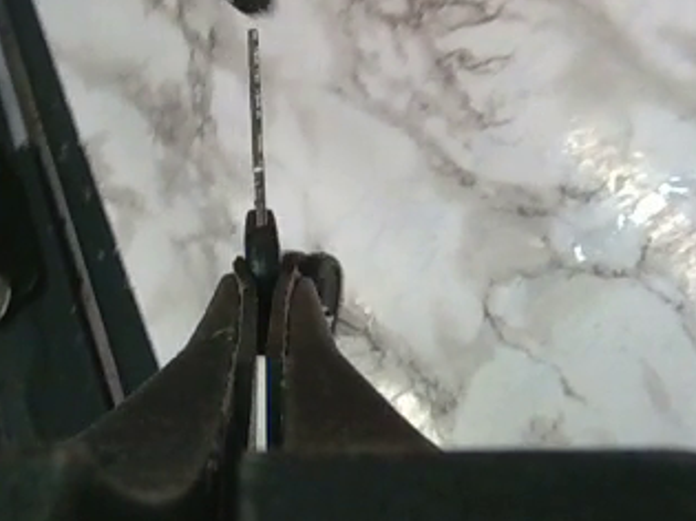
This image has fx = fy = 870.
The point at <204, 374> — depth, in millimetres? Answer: 100 millimetres
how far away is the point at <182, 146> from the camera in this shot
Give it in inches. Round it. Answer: 18 inches
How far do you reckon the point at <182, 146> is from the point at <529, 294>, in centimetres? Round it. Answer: 21 centimetres
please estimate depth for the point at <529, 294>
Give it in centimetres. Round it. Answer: 34 centimetres
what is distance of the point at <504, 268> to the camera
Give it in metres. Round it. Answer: 0.35 metres
